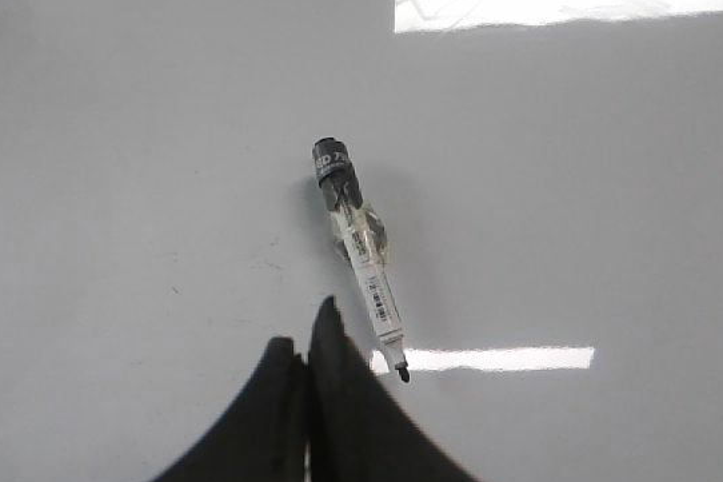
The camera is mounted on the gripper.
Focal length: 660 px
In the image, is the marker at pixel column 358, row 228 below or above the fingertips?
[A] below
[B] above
[B]

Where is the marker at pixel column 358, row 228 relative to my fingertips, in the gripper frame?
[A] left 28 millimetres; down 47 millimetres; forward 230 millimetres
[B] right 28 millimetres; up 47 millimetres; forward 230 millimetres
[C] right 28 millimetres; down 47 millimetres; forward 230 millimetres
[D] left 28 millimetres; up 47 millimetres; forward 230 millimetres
[C]

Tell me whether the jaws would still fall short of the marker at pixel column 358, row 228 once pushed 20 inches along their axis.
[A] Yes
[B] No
[B]

